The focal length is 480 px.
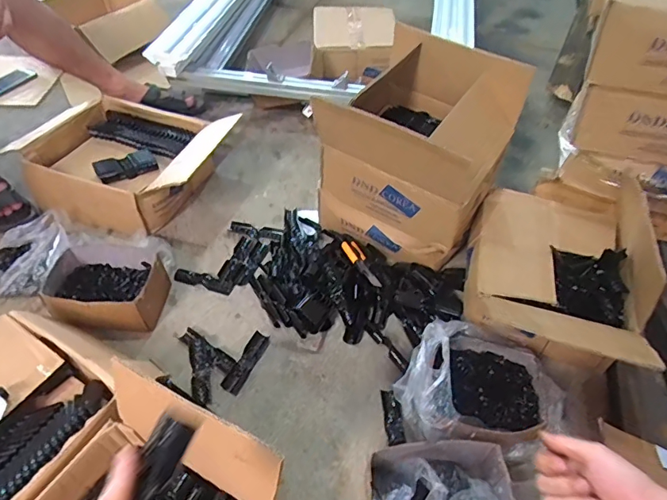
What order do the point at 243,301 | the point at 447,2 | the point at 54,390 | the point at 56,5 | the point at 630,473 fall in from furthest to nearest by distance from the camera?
the point at 56,5
the point at 447,2
the point at 243,301
the point at 54,390
the point at 630,473

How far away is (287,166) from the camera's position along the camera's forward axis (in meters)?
1.299

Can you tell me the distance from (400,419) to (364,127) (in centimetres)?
50.3

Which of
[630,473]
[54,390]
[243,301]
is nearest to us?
[630,473]

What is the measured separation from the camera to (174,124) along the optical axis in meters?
1.240

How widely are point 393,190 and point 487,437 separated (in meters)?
0.455

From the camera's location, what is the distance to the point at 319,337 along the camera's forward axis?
3.100 ft

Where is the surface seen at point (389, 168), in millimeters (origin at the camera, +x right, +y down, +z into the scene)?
(101, -147, 874)

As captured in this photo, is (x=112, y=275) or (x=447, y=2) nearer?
(x=112, y=275)

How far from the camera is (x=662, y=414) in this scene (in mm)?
843

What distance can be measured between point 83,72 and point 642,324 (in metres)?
1.377

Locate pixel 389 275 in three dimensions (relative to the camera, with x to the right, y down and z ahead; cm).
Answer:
(12.0, 5.5, 102.0)

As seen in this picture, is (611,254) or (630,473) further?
(611,254)

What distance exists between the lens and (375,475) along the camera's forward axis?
2.380 feet

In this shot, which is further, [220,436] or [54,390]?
[54,390]

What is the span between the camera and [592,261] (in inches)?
36.08

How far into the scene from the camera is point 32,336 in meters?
0.820

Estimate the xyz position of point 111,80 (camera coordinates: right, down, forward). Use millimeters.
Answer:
(-598, -456, 1332)

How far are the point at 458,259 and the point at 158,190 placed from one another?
670mm

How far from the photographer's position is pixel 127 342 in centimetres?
93.4

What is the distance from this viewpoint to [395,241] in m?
1.012

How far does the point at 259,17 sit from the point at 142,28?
18.62 inches

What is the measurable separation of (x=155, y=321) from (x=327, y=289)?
34.3 centimetres
